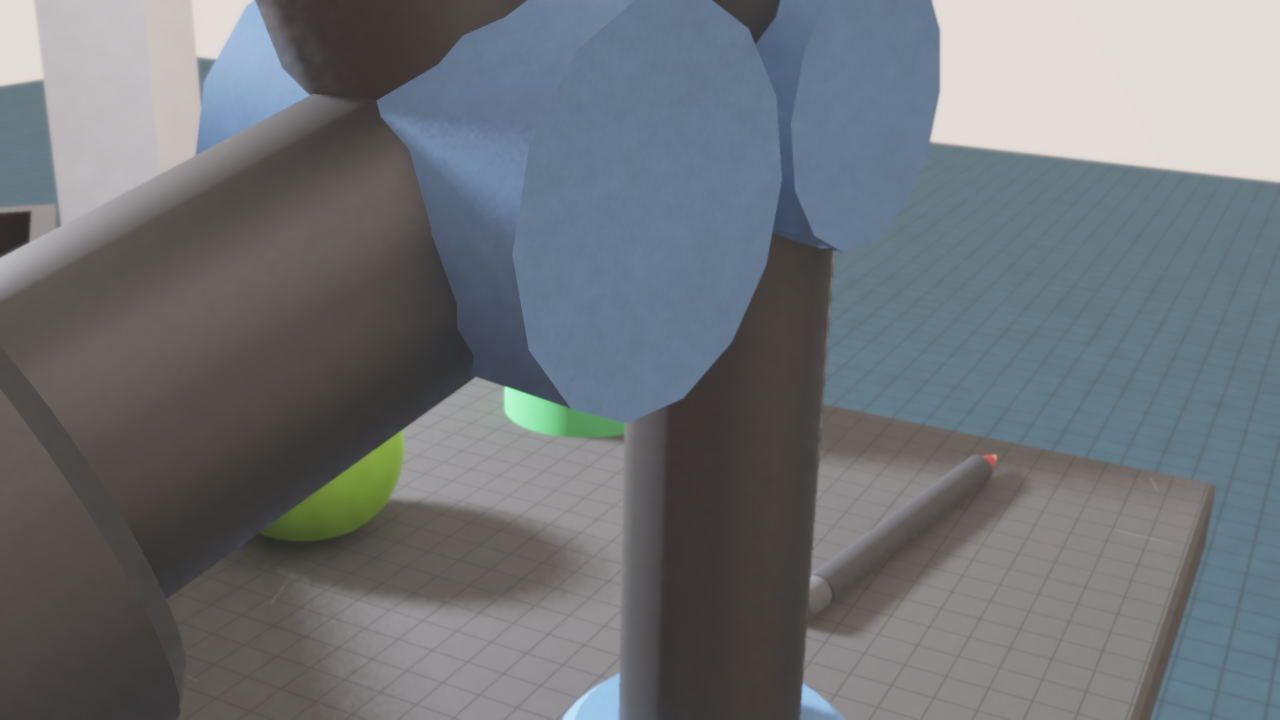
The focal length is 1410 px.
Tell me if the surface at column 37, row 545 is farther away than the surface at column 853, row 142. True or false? False
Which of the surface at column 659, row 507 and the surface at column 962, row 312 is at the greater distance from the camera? surface at column 962, row 312
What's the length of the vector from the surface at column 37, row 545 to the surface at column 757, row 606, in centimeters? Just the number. 18.3
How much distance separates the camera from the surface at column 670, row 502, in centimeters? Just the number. 27.8
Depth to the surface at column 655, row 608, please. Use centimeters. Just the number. 28.8
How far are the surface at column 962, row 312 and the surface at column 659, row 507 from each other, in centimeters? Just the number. 291.7
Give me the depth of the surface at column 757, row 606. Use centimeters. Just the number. 28.4
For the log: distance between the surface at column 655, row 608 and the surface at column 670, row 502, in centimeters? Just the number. 2.5
